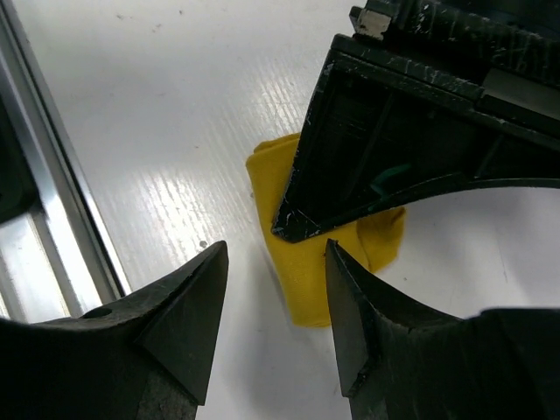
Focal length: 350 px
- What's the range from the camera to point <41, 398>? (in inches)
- Around 1.7 in.
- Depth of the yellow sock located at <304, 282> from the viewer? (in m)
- Around 0.158 m.
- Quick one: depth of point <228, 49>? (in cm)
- Around 20.4 cm.
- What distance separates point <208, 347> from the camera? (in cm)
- Around 11.5 cm.
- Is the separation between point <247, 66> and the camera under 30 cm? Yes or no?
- Yes.
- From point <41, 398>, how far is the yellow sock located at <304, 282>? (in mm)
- Around 120 mm.
